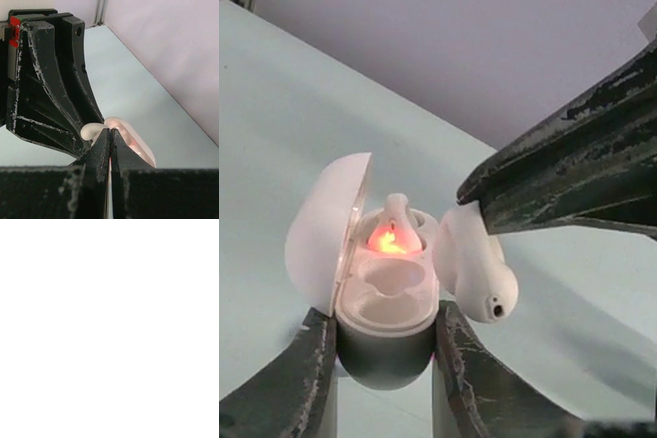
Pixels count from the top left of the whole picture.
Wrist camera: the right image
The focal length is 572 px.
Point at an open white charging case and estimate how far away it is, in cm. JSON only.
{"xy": [381, 300], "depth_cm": 12.7}
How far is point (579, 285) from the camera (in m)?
0.657
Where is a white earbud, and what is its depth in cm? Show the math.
Location: (480, 275)
Endpoints: (447, 212), (496, 320)
Apparent span = sqrt((496 - 447)^2 + (320 - 212)^2) = 119 px
Actual span: about 2.5 cm
Distance from the camera = focal length * actual span / apparent span = 572 * 2.5 / 119 = 12.0 cm
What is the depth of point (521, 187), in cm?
11.5
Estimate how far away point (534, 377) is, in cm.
54.1
